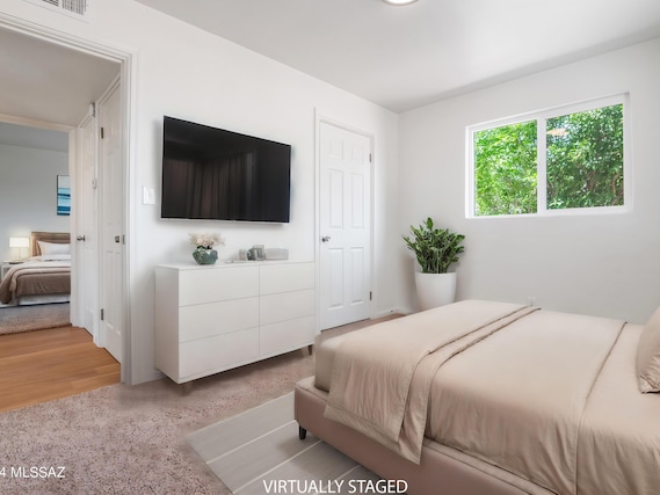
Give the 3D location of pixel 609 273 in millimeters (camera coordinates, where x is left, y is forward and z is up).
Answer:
(-2364, 2976, -216)

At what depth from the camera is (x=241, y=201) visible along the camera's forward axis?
288cm

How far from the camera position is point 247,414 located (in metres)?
1.99

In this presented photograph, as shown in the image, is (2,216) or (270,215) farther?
(2,216)

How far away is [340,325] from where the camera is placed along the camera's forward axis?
384 cm

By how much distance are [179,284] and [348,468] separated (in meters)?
1.39

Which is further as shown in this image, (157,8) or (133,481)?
(157,8)

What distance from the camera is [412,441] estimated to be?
3.98 feet

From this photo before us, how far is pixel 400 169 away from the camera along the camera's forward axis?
14.7ft

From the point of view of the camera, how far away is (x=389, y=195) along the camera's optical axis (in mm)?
4411

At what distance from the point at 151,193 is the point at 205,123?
2.24 feet

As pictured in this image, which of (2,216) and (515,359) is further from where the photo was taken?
(2,216)

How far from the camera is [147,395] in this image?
2.23 metres

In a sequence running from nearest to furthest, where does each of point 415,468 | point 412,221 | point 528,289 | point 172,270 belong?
point 415,468 → point 172,270 → point 528,289 → point 412,221

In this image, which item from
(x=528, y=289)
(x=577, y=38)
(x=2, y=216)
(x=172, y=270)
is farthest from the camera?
(x=2, y=216)

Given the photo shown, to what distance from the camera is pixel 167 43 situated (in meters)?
2.52

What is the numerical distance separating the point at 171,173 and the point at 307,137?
1.41 m

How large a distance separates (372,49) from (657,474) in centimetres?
304

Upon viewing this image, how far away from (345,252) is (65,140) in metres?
5.02

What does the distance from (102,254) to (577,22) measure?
4.18 m

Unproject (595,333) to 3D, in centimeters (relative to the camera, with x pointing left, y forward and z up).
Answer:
(-125, 166, -40)

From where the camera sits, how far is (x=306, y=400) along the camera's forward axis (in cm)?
165

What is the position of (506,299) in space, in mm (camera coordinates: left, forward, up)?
(-1774, 3555, -525)
